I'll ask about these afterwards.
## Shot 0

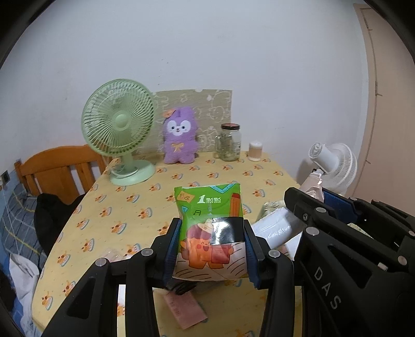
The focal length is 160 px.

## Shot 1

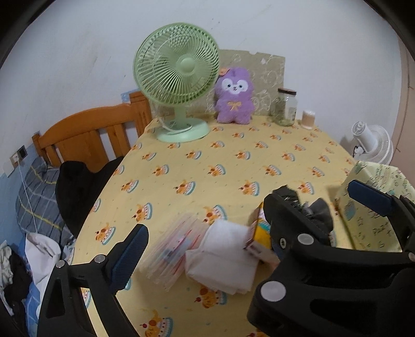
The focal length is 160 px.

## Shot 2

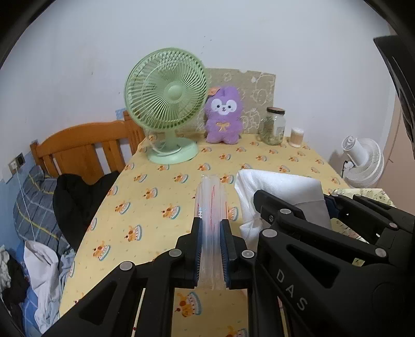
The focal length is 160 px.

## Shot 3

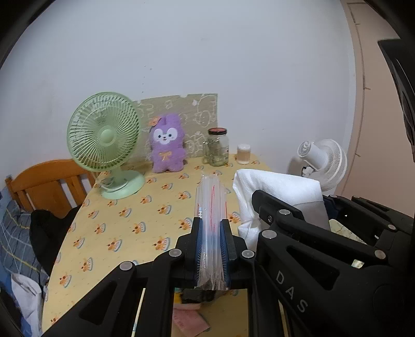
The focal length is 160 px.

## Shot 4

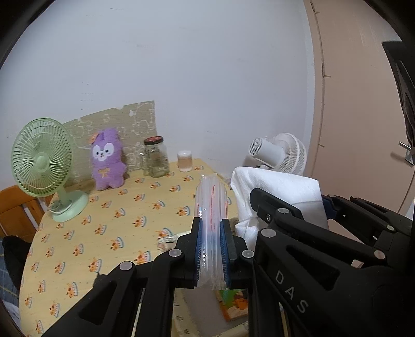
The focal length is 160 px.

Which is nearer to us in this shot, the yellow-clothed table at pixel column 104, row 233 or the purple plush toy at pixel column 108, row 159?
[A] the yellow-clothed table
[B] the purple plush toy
[A] the yellow-clothed table
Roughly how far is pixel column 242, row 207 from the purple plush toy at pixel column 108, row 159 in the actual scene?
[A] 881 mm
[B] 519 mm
[B] 519 mm
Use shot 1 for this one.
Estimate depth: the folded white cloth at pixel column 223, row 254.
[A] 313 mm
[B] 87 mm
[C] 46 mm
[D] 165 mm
[D] 165 mm
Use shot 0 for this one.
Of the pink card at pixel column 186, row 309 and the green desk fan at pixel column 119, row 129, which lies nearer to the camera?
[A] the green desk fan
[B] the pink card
[B] the pink card
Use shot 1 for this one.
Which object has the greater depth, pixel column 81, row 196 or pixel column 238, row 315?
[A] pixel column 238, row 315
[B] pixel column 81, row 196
[B] pixel column 81, row 196
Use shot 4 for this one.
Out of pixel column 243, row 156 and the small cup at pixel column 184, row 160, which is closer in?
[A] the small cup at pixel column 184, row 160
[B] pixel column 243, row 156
[A] the small cup at pixel column 184, row 160
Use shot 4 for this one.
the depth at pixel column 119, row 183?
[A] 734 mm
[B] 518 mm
[B] 518 mm
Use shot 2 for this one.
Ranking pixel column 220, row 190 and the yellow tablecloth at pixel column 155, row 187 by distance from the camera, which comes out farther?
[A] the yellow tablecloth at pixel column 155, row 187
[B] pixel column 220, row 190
[A] the yellow tablecloth at pixel column 155, row 187
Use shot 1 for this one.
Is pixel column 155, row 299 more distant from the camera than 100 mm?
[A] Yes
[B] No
[A] Yes
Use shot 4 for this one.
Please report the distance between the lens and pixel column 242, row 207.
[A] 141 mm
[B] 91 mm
[A] 141 mm
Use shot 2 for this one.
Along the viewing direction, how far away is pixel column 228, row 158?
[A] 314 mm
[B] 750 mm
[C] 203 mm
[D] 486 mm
[D] 486 mm
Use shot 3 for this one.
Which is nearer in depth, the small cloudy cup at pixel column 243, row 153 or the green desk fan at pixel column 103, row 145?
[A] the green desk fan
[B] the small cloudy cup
[A] the green desk fan
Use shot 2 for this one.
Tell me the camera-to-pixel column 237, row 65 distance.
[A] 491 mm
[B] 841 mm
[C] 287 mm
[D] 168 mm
[A] 491 mm
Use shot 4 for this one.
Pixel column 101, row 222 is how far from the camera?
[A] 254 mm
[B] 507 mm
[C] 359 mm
[C] 359 mm
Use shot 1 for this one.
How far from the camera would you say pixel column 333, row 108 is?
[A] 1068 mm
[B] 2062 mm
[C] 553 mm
[C] 553 mm
